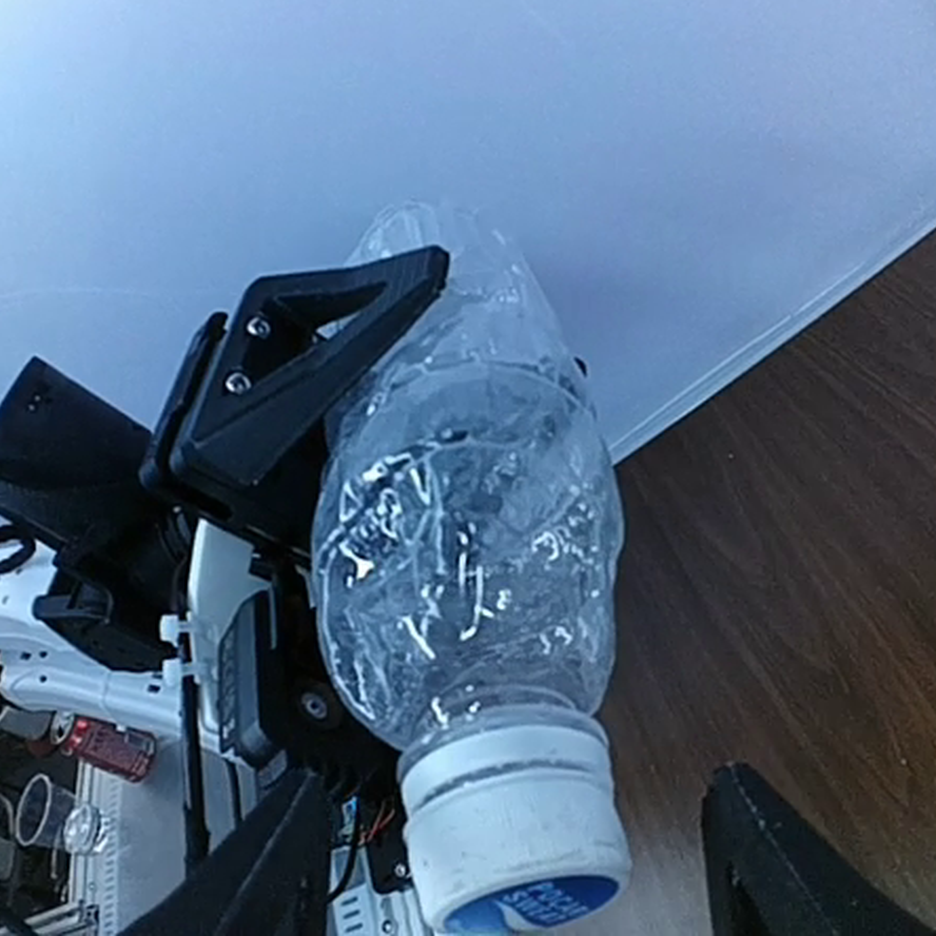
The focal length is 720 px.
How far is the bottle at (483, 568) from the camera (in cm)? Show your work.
True size ≈ 5.7 cm
Edges: (314, 572), (614, 566)
Apparent size = √((614 − 314)² + (572 − 566)²) = 300 px
Distance from the camera = focal length × true size ÷ apparent size = 720 × 5.7 ÷ 300 = 13.7 cm
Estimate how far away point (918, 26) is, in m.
0.48
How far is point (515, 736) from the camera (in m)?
0.10
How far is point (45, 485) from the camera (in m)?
0.25
